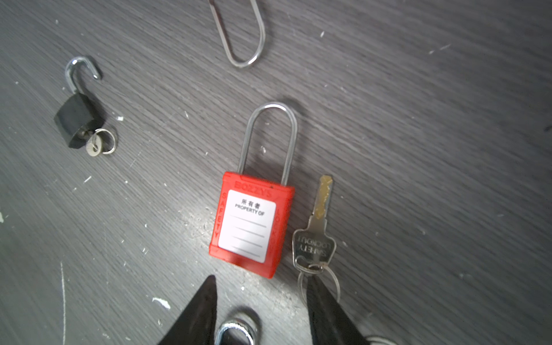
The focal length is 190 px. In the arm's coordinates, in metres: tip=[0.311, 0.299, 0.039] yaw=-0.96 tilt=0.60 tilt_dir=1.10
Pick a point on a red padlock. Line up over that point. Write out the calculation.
Red padlock: pixel (256, 200)
Going straight down, the gripper lands at: (264, 279)
Offset right in the image ~ -0.004 m
Offset up in the image ~ 0.037 m
Image right, in the arm's axes = (cos(yaw), sin(yaw)) = (cos(-0.96), sin(-0.96)) = (0.574, -0.819)
Image up, in the arm's axes = (-sin(yaw), cos(yaw)) = (0.819, 0.574)
Move = offset right * image right + offset up * image up = -0.004 * (0.574, -0.819) + 0.037 * (0.819, 0.574) = (0.028, 0.025) m
Goal = tip + move = (0.311, 0.299) + (0.028, 0.025) = (0.339, 0.324) m
Distance to move = sqrt(0.028**2 + 0.025**2) = 0.038 m
Lined up already (within 0.02 m)? 0.038 >= 0.02, so no
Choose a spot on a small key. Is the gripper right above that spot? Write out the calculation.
Small key: pixel (313, 245)
Going straight down, the gripper lands at: (264, 279)
Offset right in the image ~ 0.024 m
Offset up in the image ~ 0.013 m
Image right, in the arm's axes = (cos(yaw), sin(yaw)) = (cos(-0.96), sin(-0.96)) = (0.574, -0.819)
Image up, in the arm's axes = (-sin(yaw), cos(yaw)) = (0.819, 0.574)
Move = offset right * image right + offset up * image up = 0.024 * (0.574, -0.819) + 0.013 * (0.819, 0.574) = (0.024, -0.012) m
Goal = tip + move = (0.311, 0.299) + (0.024, -0.012) = (0.335, 0.287) m
Distance to move = sqrt(0.024**2 + (-0.012)**2) = 0.027 m
Lined up (within 0.02 m)? 0.027 >= 0.02, so no
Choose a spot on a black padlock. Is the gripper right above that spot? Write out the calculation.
Black padlock: pixel (77, 119)
Going straight down, the gripper lands at: (264, 279)
Offset right in the image ~ -0.152 m
Offset up in the image ~ 0.093 m
Image right, in the arm's axes = (cos(yaw), sin(yaw)) = (cos(-0.96), sin(-0.96)) = (0.574, -0.819)
Image up, in the arm's axes = (-sin(yaw), cos(yaw)) = (0.819, 0.574)
Move = offset right * image right + offset up * image up = -0.152 * (0.574, -0.819) + 0.093 * (0.819, 0.574) = (-0.011, 0.178) m
Goal = tip + move = (0.311, 0.299) + (-0.011, 0.178) = (0.300, 0.477) m
Distance to move = sqrt((-0.011)**2 + 0.178**2) = 0.178 m
Lined up (within 0.02 m)? 0.178 >= 0.02, so no
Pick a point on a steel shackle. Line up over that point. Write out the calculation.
Steel shackle: pixel (274, 104)
Going straight down, the gripper lands at: (264, 279)
Offset right in the image ~ 0.002 m
Offset up in the image ~ 0.090 m
Image right, in the arm's axes = (cos(yaw), sin(yaw)) = (cos(-0.96), sin(-0.96)) = (0.574, -0.819)
Image up, in the arm's axes = (-sin(yaw), cos(yaw)) = (0.819, 0.574)
Move = offset right * image right + offset up * image up = 0.002 * (0.574, -0.819) + 0.090 * (0.819, 0.574) = (0.075, 0.050) m
Goal = tip + move = (0.311, 0.299) + (0.075, 0.050) = (0.386, 0.349) m
Distance to move = sqrt(0.075**2 + 0.050**2) = 0.090 m
Lined up already (within 0.02 m)? 0.090 >= 0.02, so no
